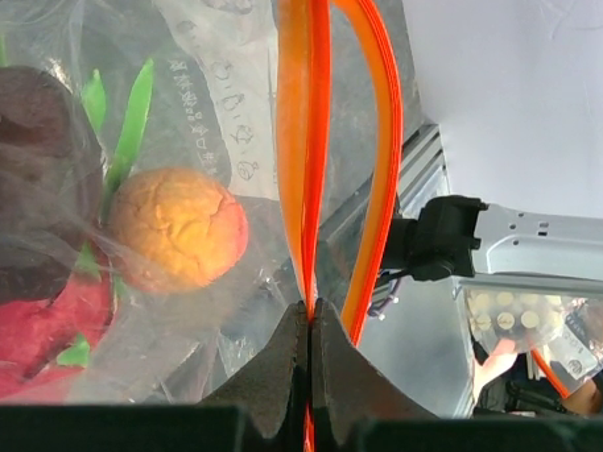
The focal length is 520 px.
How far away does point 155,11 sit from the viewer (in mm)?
372

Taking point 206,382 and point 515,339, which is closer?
point 206,382

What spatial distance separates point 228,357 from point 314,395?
15.17 inches

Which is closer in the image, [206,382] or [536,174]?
[206,382]

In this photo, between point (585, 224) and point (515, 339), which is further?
point (515, 339)

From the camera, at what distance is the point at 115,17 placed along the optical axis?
0.35m

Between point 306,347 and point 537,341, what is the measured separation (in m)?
0.92

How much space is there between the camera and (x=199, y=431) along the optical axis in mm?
33

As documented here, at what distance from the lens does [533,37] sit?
70.4 centimetres

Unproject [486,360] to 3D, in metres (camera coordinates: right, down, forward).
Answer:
(0.410, 0.299, 1.122)

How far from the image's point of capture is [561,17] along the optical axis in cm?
67.5

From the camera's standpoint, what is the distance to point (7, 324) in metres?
0.22

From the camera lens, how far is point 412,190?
772mm

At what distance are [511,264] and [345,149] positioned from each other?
8.99 inches

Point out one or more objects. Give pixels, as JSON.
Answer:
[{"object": "zipper", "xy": [298, 128]}, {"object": "pink dragon fruit", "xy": [13, 339]}, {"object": "orange round fruit", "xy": [177, 228]}]

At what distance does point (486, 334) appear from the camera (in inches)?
37.73

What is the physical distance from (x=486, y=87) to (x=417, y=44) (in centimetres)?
12.3

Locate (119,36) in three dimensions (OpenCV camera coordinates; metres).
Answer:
(-0.122, -0.127, 0.353)
